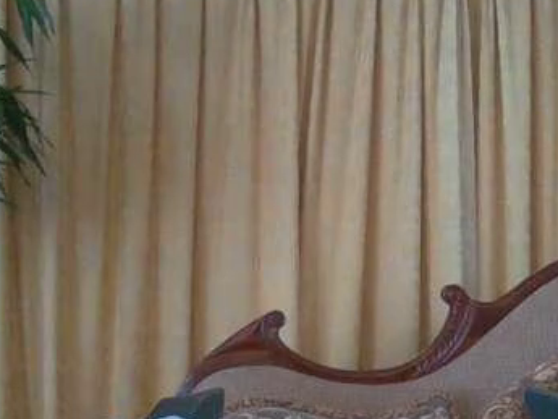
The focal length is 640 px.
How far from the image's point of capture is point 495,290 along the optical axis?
246.3 cm

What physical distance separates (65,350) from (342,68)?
149.8 cm

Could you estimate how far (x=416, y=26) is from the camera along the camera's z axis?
100.07 inches

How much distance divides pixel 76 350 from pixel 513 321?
1.58 metres

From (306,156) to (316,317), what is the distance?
2.063 feet

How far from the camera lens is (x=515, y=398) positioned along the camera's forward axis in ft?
5.45

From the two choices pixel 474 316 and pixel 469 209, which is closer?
pixel 474 316

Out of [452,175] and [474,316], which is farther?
[452,175]

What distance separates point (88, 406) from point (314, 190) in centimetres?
118.3

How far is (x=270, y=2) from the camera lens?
8.329 feet

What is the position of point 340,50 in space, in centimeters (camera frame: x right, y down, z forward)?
(24.6, -62.2, 254.5)

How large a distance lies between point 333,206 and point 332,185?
8.3 centimetres

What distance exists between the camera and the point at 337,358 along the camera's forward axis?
241.8 cm

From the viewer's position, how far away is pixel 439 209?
245.8cm

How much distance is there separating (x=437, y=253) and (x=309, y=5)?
1089mm

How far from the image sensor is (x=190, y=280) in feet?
8.06

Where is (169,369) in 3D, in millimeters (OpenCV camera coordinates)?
(-414, 610, 2437)

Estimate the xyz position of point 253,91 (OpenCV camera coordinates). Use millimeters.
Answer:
(-95, -454, 2530)

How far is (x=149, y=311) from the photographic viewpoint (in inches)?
96.65

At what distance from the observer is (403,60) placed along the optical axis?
253.5cm
